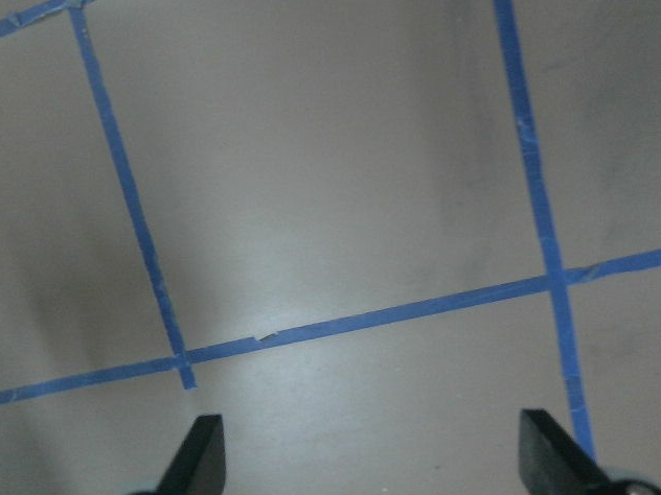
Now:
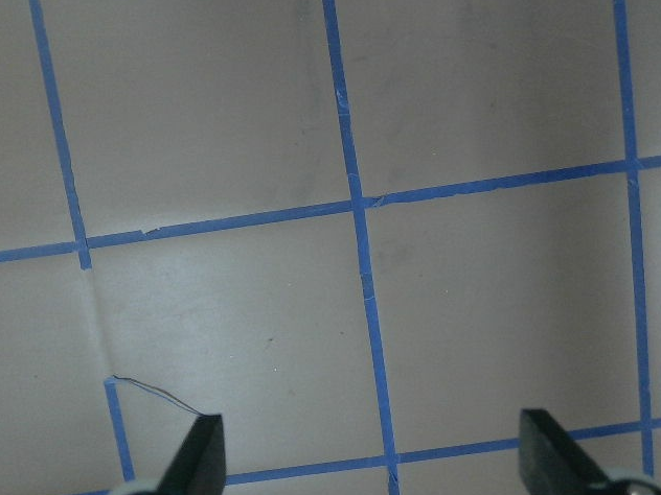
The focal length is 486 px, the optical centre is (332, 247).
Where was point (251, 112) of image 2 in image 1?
[391, 165]
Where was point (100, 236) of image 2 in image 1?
[204, 347]
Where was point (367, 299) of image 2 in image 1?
[575, 409]
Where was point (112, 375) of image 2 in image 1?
out of view
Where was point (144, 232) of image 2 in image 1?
[259, 338]
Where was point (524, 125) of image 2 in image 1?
out of view
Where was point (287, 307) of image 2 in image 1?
[458, 425]
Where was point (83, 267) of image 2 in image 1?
[186, 387]
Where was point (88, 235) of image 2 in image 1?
[188, 347]
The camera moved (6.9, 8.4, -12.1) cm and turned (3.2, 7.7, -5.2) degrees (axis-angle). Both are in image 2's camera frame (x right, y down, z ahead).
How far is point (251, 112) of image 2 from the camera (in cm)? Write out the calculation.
Match in image 1: (391, 165)
Lens distortion: small
With the camera's turn undone = (391, 165) rotated by (-3.2, -7.7, 5.2) degrees = (331, 196)
Disparity in y = 196 − 112 = 84 px
Pixels from centre = 196 − 247 = -51 px
Depth = (focal length × move down − pixels from centre × move ahead) / disparity = (486 × 8.4 − (-51) × (-12.1)) / 84 = (4082.4 − 617.1) / 84 = 3465.3 / 84 = 41.3 cm
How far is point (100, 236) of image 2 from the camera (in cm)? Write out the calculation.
Match in image 1: (204, 347)
Lens distortion: small
With the camera's turn undone = (204, 347) rotated by (-3.2, -7.7, 5.2) degrees = (118, 365)
Disparity in y = 365 − 236 = 129 px
Pixels from centre = 365 − 247 = 118 px
Depth = (focal length × move down − pixels from centre × move ahead) / disparity = (486 × 8.4 − 118 × (-12.1)) / 129 = (4082.4 − (-1427.8)) / 129 = 5510.2 / 129 = 42.7 cm
